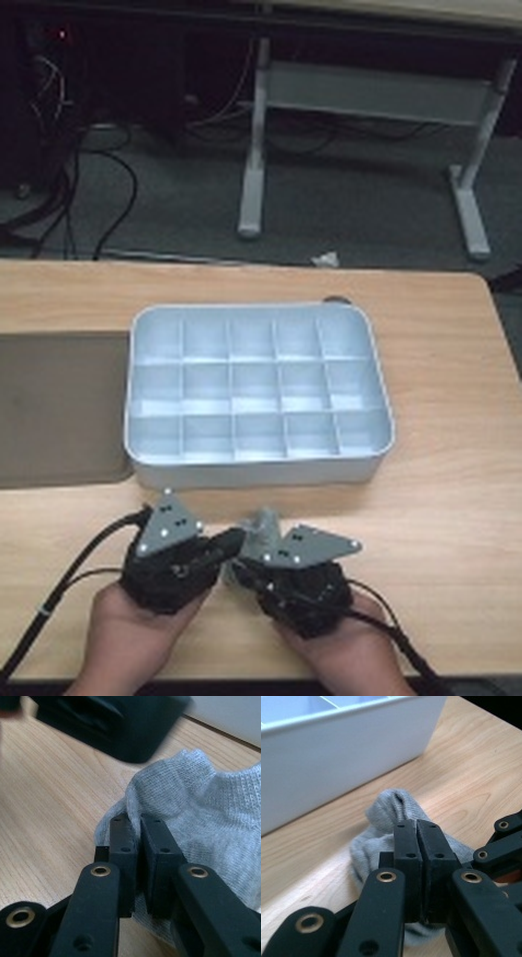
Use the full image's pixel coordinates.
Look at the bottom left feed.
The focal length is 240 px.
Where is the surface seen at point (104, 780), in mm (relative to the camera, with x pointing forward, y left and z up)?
(149, 16, 29)

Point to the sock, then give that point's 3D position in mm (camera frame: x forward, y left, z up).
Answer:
(235,817), at (87, -37, 3)

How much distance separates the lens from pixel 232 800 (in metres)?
0.087

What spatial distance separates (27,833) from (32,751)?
7.1cm

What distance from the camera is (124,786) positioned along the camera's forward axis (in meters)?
0.145

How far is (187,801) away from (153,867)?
0.037m

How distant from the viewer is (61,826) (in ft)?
0.431

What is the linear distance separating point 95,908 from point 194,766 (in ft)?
0.217

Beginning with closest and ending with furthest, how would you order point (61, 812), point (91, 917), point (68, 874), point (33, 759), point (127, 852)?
1. point (91, 917)
2. point (127, 852)
3. point (68, 874)
4. point (61, 812)
5. point (33, 759)

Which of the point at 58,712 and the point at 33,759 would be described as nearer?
the point at 58,712

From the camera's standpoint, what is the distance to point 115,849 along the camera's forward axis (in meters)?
0.075

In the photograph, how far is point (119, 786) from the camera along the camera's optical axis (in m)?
0.146

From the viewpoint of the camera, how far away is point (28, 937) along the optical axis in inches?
1.91

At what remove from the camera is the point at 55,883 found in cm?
11.4

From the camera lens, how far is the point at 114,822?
0.304 feet

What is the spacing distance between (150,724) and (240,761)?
0.359ft

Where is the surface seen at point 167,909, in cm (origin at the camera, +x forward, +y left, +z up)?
(7.6, -1.2, -2.6)

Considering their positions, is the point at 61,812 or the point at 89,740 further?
the point at 61,812
